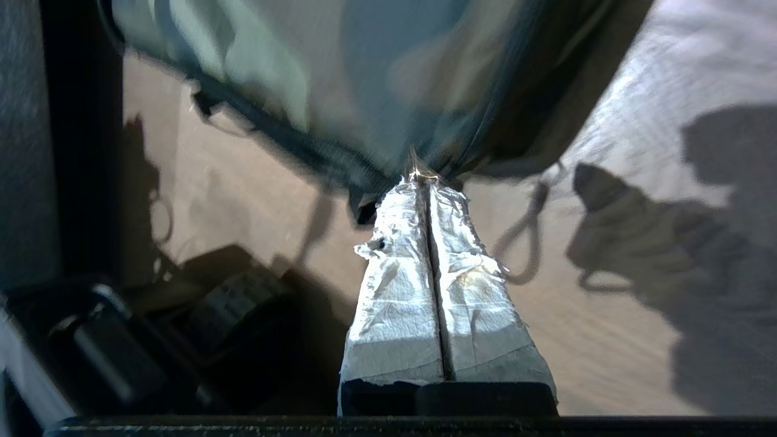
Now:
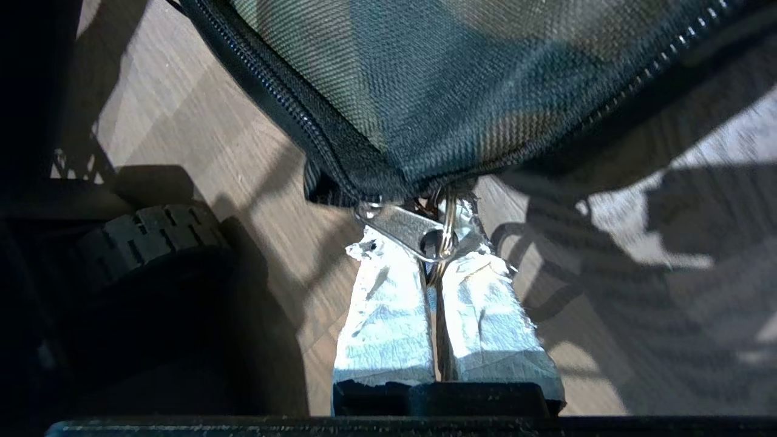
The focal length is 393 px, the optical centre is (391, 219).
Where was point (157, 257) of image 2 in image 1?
[248, 312]
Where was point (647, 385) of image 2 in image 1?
[634, 283]
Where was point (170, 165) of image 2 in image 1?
[226, 246]
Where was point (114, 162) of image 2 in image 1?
[176, 260]
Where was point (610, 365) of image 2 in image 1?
[604, 278]
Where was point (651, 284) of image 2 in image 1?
[609, 210]
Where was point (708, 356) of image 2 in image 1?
[664, 247]
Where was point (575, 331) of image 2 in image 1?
[571, 262]
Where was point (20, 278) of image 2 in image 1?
[167, 348]
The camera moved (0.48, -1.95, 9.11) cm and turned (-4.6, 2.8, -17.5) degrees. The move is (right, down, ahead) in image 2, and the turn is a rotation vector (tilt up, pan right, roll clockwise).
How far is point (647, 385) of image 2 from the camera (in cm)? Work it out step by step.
In image 1: (634, 283)
Lens distortion: small
Without the rotation = (634, 283) rotated by (4.6, -2.8, 17.5) degrees = (581, 314)
Disparity in y = 314 − 385 = -71 px
Pixels from centre = 314 − 219 = 95 px
Depth = (focal length × move down − pixels from centre × move ahead) ÷ disparity = (393 × (-1.95) − 95 × 9.11) ÷ (-71) = (-766.35 − 865.45) ÷ (-71) = -1631.8 ÷ (-71) = 23.0 cm
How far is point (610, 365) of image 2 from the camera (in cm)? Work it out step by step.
In image 1: (604, 278)
Lens distortion: small
Without the rotation = (604, 278) rotated by (4.6, -2.8, 17.5) degrees = (556, 301)
Disparity in y = 301 − 365 = -64 px
Pixels from centre = 301 − 219 = 82 px
Depth = (focal length × move down − pixels from centre × move ahead) ÷ disparity = (393 × (-1.95) − 82 × 9.11) ÷ (-64) = (-766.35 − 747.02) ÷ (-64) = -1513.37 ÷ (-64) = 23.6 cm
